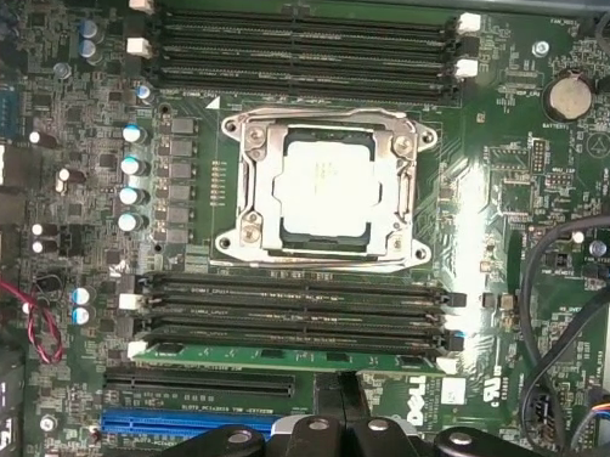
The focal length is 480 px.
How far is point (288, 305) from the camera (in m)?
0.229
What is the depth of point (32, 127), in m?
0.228
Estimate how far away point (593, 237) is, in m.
0.233
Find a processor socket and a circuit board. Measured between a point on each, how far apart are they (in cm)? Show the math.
Processor socket: pixel (326, 176), depth ~ 22.4 cm
Circuit board: pixel (509, 168), depth ~ 23.2 cm
Difference across the image ~ 9.0 cm
Depth difference = 23.2 - 22.4 = 0.8 cm
Total distance = sqrt(difference across the image**2 + depth difference**2) = sqrt(9.0**2 + 0.8**2) = 9.0 cm
